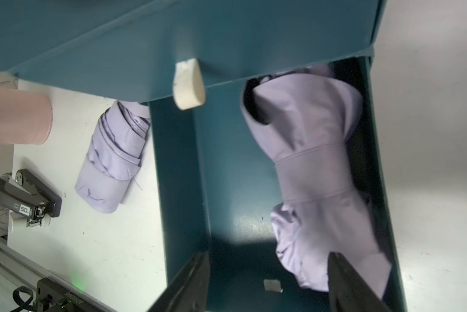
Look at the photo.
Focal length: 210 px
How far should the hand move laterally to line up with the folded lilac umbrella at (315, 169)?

Right 32 mm.

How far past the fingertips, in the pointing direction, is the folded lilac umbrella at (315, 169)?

50 mm.

